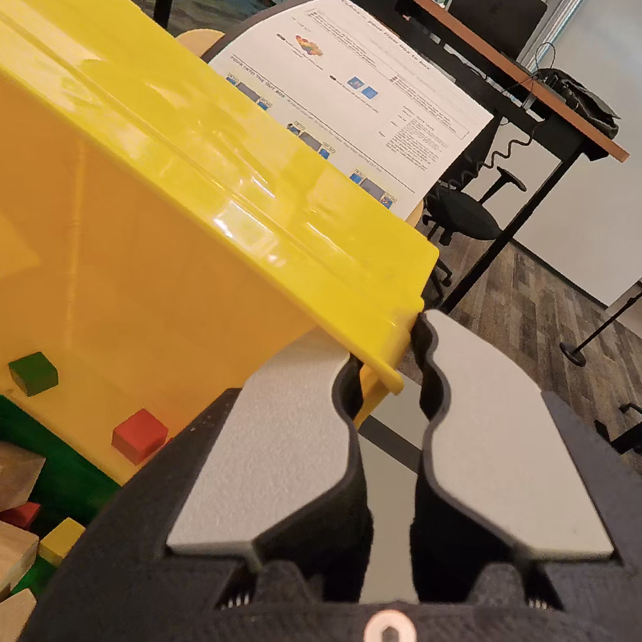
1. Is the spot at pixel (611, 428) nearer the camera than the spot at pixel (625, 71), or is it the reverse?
The spot at pixel (611, 428)
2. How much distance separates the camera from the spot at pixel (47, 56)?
Around 130 mm
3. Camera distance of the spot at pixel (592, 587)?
Around 51 mm
